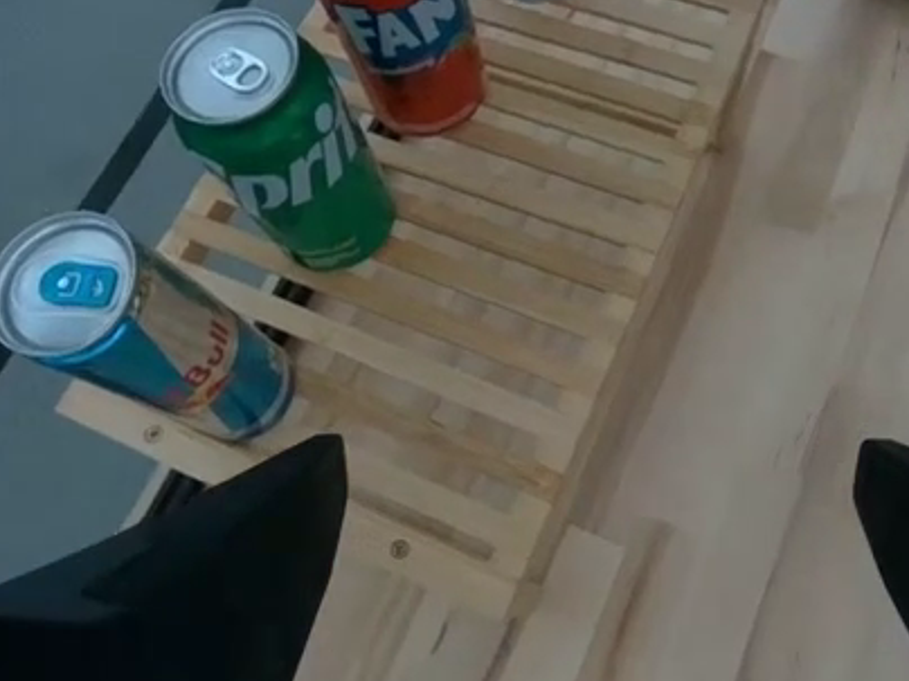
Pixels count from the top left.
Question: Which way in the image would the slim can @ 95,309 need to slide to cover the green aluminium can @ 266,124, right or left?
Answer: right

Question: If a curtain were drawn across the photo starting from the right edge, would the slim can @ 95,309 be hidden before the centre is?
Answer: no

Question: If this picture were rotated 90 degrees clockwise, which of the slim can @ 95,309 or the green aluminium can @ 266,124 would be further left?
Answer: the slim can

Question: If someone accidentally deleted half the image and the green aluminium can @ 266,124 vanished, which half went, right or left?
Answer: left

Question: If the photo were read like a map with north at the top, which of the slim can @ 95,309 or the green aluminium can @ 266,124 would be further south?
Answer: the slim can

